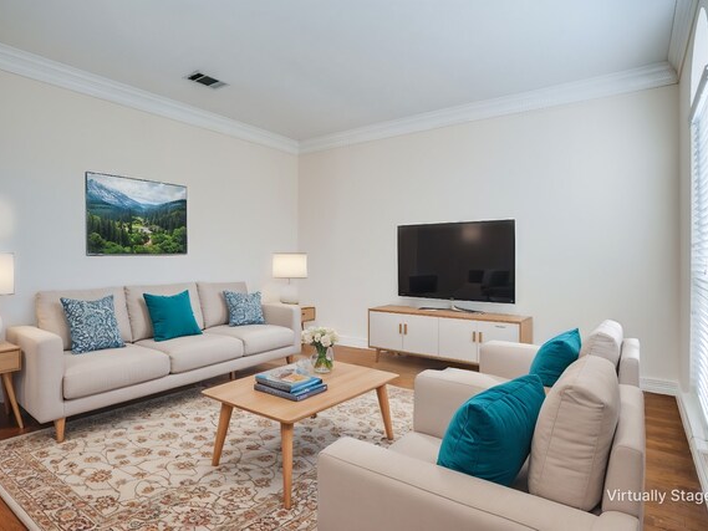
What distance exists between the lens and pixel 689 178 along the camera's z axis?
3135 mm

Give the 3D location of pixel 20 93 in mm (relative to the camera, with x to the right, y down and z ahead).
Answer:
(-2672, -1375, 3516)

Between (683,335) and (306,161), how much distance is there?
4.57 m

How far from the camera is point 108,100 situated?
4.04 metres

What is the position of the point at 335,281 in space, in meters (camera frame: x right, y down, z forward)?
(-0.25, 0.21, 5.78)

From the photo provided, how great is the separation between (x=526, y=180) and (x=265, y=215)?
3119 mm

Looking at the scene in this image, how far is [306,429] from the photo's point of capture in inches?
117

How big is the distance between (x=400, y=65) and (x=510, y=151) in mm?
1533

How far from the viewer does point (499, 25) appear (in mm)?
3065

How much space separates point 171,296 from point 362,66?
2.66 m

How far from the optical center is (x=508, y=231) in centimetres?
435

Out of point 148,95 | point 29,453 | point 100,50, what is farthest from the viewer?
point 148,95

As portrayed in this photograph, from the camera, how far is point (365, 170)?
217 inches

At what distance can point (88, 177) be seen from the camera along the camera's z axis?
12.8 ft

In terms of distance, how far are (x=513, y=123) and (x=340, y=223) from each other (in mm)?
2352

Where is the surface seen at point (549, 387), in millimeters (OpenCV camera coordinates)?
(838, 523, 1908)

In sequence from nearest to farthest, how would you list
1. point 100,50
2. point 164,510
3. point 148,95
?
point 164,510, point 100,50, point 148,95

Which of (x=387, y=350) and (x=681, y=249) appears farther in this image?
(x=387, y=350)

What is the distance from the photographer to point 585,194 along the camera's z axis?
4092 mm

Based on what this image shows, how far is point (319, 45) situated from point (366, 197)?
2.37 m

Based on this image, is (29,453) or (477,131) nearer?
(29,453)

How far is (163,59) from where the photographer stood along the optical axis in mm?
3535

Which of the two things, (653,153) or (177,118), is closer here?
(653,153)
